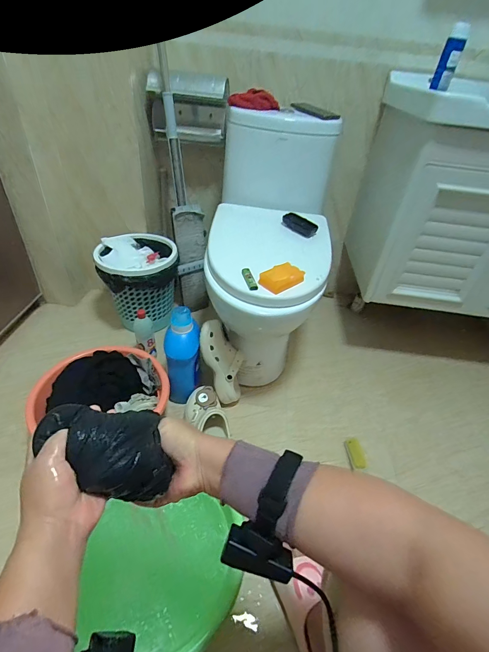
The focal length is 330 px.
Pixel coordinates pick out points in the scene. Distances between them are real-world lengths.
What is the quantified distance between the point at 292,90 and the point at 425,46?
38.8 cm

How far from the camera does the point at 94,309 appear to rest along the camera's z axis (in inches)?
51.99

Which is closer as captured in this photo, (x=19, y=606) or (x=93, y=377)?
(x=19, y=606)

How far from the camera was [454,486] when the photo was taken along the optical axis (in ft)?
2.906

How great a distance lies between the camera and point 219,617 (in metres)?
0.583

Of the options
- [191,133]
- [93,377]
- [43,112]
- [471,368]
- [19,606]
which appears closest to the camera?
[19,606]

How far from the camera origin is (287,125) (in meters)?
0.933

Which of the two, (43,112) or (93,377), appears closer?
(93,377)

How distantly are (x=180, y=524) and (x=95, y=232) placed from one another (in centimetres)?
97.7

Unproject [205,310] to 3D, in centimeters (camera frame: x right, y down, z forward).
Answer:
(-14.6, -5.7, 122.4)

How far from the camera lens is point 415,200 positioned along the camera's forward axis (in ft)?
2.698

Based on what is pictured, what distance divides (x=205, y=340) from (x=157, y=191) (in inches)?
26.20

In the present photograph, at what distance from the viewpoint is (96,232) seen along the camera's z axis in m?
1.171

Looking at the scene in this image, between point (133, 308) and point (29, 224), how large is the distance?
436 millimetres

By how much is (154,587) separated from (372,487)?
52.8 cm

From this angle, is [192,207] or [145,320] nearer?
[145,320]

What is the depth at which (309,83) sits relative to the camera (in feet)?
3.455

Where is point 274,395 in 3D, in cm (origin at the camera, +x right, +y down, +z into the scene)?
(9.7, 22.6, 106.0)

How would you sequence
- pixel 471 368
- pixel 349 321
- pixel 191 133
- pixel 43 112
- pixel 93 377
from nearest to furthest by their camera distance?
pixel 93 377
pixel 43 112
pixel 191 133
pixel 471 368
pixel 349 321

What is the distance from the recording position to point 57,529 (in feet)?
0.943

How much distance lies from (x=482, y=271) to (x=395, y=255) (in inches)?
10.02

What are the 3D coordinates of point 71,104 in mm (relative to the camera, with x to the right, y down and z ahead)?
(-489, -627, 922)

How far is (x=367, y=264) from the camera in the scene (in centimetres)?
103.5
